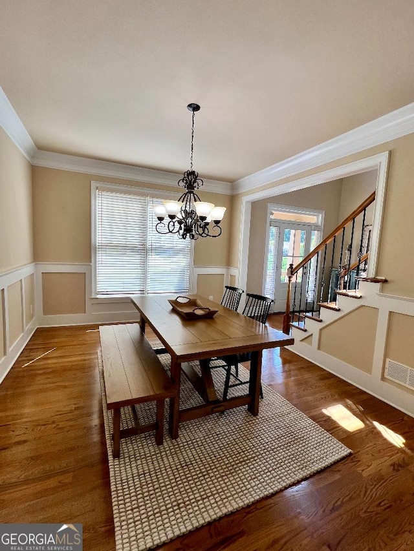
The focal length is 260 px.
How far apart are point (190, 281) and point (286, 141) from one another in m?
2.94

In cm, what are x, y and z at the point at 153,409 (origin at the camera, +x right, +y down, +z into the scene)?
(-46, 116, 225)

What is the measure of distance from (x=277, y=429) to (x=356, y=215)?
2.56m

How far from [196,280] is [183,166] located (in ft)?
6.89

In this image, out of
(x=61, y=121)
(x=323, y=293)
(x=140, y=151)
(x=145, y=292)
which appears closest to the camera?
(x=61, y=121)

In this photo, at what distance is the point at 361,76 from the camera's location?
73.9 inches

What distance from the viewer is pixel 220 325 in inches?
88.3

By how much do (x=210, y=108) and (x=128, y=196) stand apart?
2497 millimetres

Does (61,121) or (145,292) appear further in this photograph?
(145,292)

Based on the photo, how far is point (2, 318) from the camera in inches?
104

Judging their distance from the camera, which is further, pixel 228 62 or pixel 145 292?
pixel 145 292

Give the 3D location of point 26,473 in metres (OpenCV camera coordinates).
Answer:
(-1.10, 1.21, 1.59)

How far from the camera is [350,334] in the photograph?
9.51 feet

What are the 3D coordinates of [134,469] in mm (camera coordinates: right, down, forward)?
(-453, 1223, 1636)

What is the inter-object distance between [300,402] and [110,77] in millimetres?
3215

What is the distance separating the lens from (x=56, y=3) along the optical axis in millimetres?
1421

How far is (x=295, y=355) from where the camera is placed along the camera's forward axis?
3.56 m

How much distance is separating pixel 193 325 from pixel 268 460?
3.58 ft

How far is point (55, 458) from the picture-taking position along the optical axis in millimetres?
1715

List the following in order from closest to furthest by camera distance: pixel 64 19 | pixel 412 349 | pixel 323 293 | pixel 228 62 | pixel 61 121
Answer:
pixel 64 19, pixel 228 62, pixel 412 349, pixel 61 121, pixel 323 293

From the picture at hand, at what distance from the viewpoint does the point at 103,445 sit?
1.85 meters

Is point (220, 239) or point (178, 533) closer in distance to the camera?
point (178, 533)

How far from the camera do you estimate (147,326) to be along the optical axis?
437cm
